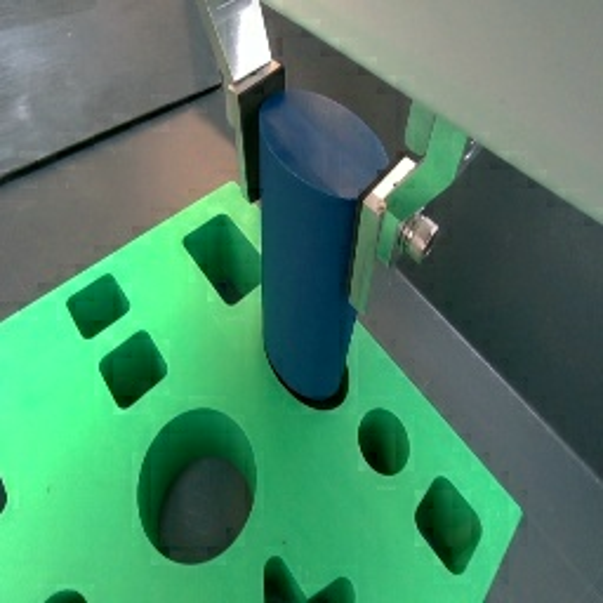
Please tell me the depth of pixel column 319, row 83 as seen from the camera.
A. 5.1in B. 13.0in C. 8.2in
B
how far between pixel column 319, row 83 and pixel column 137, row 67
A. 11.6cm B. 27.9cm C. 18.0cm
C
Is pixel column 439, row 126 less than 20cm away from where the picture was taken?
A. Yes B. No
A
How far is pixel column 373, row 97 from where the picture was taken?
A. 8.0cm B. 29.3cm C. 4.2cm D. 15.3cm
B
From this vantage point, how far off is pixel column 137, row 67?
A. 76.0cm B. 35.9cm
B
